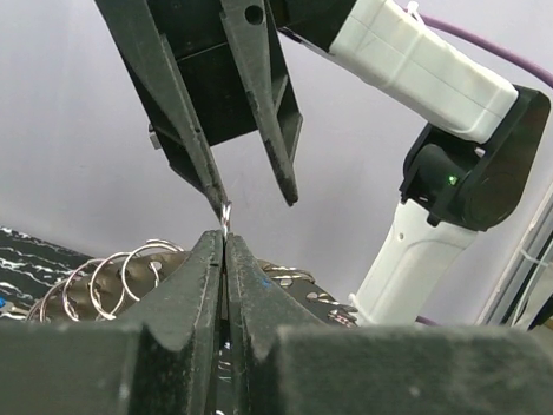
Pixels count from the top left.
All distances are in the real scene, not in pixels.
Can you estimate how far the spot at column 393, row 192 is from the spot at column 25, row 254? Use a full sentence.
The spot at column 393, row 192 lies at a distance from the spot at column 25, row 254 of about 0.626 m.
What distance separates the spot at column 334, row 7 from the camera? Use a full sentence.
The spot at column 334, row 7 sits 0.305 m from the camera.
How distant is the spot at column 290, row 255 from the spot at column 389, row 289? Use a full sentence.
A string stretched from the spot at column 389, row 289 to the spot at column 290, row 255 would measure 0.349 m.
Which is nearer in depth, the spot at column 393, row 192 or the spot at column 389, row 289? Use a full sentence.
Looking at the spot at column 393, row 192 and the spot at column 389, row 289, what sits nearer the lens is the spot at column 389, row 289.
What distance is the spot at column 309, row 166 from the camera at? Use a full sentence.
Seen from the camera, the spot at column 309, row 166 lies at a depth of 0.762 m.
